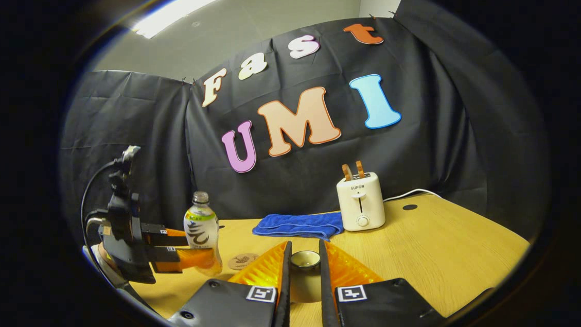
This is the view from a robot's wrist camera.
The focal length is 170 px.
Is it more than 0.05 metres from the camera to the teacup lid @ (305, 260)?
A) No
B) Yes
B) Yes
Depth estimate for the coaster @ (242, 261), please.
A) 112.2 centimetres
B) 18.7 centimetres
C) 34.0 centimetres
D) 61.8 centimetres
C) 34.0 centimetres
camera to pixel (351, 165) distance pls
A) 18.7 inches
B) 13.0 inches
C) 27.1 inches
C) 27.1 inches
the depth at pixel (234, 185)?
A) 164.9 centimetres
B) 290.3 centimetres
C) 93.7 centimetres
C) 93.7 centimetres
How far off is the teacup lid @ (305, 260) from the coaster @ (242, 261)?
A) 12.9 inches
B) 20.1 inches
A) 12.9 inches
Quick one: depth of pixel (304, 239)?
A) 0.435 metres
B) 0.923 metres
A) 0.435 metres
